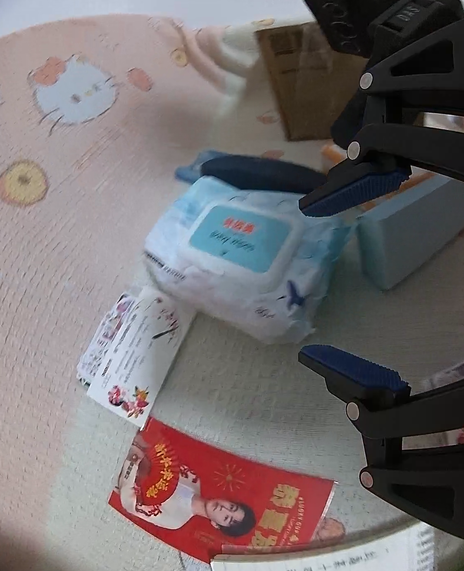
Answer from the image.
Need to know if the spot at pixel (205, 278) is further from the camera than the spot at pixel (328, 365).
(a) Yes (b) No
a
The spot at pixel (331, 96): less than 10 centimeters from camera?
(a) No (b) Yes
a
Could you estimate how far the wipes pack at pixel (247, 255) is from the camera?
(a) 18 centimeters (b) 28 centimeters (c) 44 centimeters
a
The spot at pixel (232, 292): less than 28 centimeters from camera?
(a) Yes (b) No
a
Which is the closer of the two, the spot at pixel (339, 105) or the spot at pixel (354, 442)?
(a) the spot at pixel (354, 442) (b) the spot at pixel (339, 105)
a
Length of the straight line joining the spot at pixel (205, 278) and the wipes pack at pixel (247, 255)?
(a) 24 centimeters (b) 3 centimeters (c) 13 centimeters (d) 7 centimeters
b
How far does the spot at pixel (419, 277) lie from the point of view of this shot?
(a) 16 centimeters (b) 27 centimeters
a
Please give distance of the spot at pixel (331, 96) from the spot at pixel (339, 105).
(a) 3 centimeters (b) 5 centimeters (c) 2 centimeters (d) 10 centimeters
c
